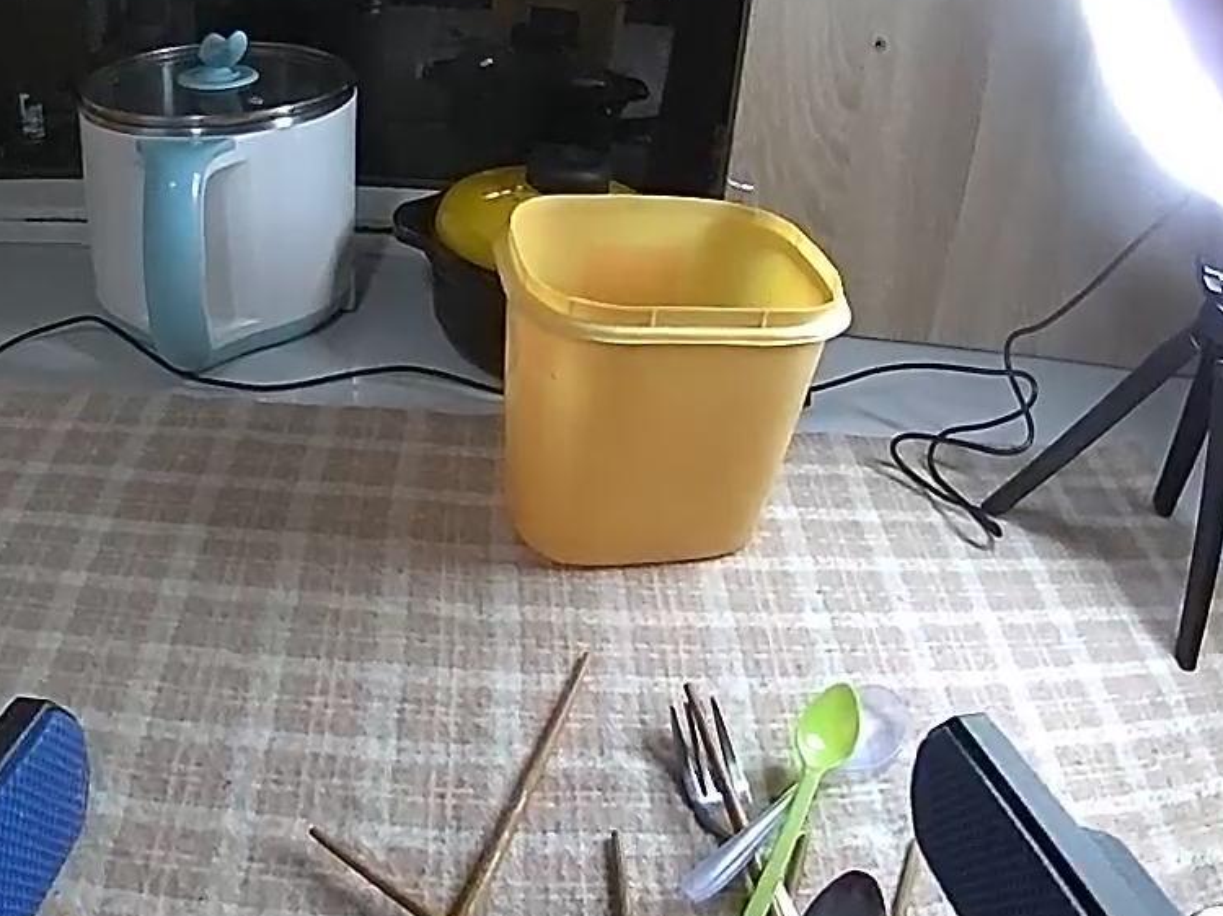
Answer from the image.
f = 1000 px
Q1. How far apart are the checked woven mat at (162, 577) and the empty yellow plastic tub at (659, 398) in real space, point to point? Answer in a sentence.
A1. distance from the checked woven mat at (162, 577) to the empty yellow plastic tub at (659, 398) is roughly 233 millimeters

Q2. Planning a pinch grasp: is the empty yellow plastic tub at (659, 398) narrower than the 200 millimeters finger gap?
A2. yes

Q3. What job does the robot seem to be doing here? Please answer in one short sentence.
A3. It seems to be picking up utensils to put them in the yellow tub.

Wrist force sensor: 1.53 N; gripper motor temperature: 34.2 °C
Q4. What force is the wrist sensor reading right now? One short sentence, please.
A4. The wrist force sensor is reading 1.53 N.

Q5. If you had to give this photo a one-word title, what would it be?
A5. Cutlery

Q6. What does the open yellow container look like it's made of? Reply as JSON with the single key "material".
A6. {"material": "plastic"}

